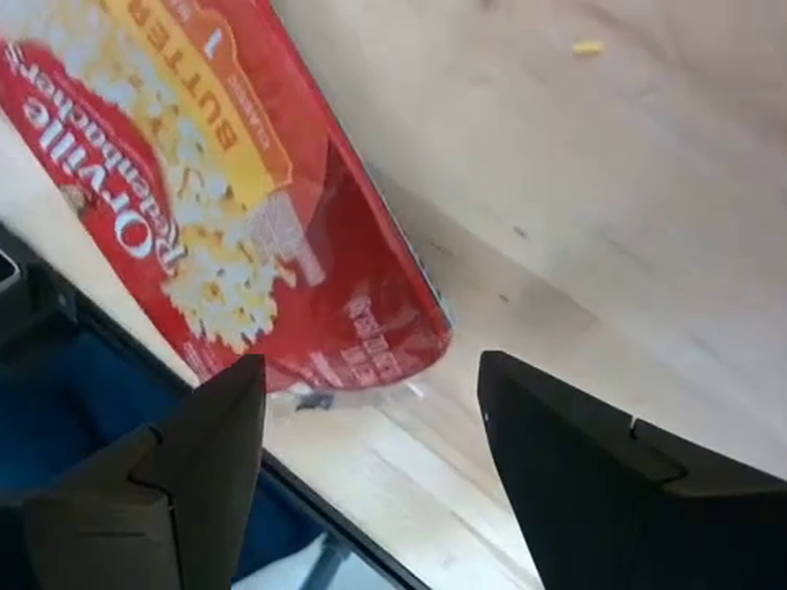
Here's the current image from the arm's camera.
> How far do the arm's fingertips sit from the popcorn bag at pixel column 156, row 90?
7.9 centimetres
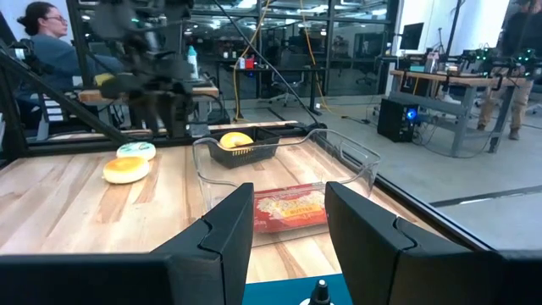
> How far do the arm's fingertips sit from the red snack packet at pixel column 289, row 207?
30.9 centimetres
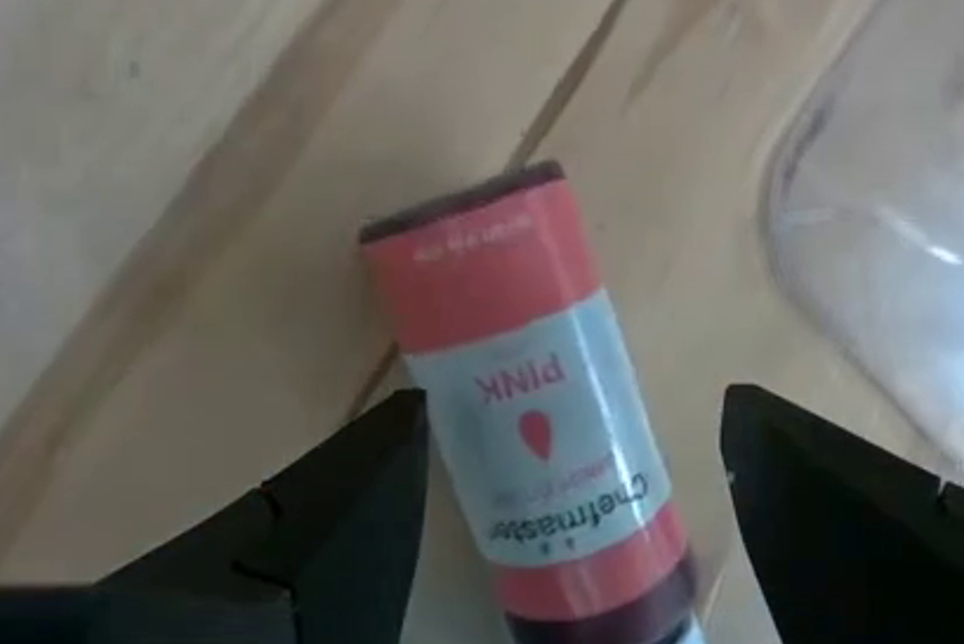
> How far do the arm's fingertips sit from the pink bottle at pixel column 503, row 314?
2.1 centimetres
